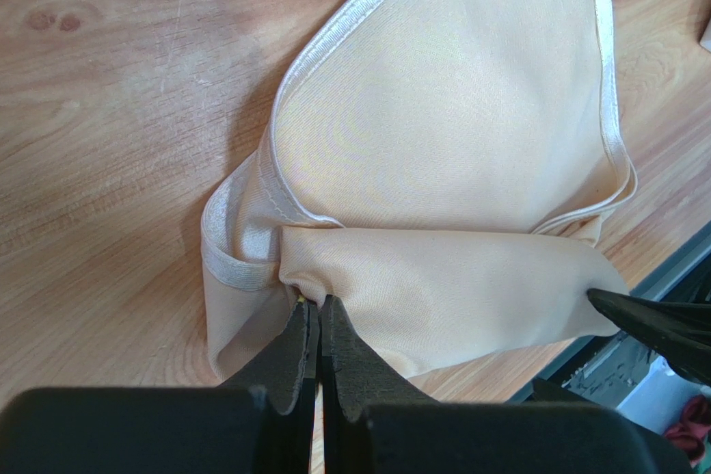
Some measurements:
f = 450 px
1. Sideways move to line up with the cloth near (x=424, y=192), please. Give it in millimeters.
right 40
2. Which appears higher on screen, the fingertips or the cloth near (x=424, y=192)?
the cloth near (x=424, y=192)
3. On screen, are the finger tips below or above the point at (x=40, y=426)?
above
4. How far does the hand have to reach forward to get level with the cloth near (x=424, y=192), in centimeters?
4.9
